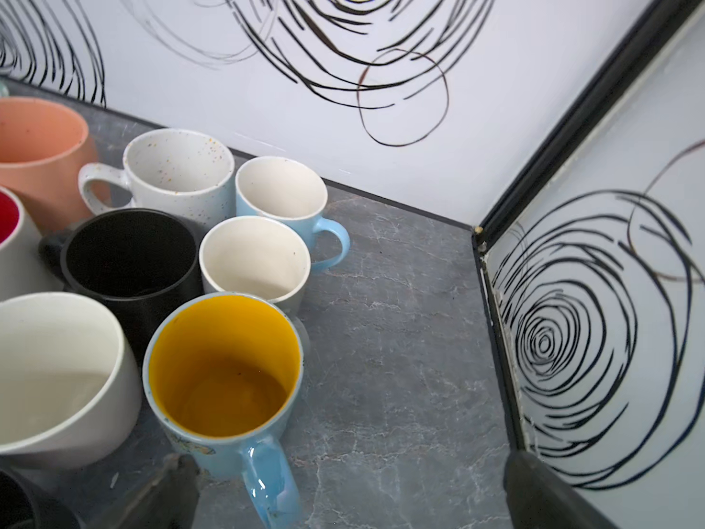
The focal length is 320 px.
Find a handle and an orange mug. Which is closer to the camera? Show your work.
Handle: pixel (268, 475), depth ~ 16.5 cm
Orange mug: pixel (16, 142), depth ~ 28.6 cm
Compare the depths: 16.5 < 28.6
Answer: handle
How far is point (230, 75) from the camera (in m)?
0.430
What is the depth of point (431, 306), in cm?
40.2
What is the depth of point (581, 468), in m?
0.313
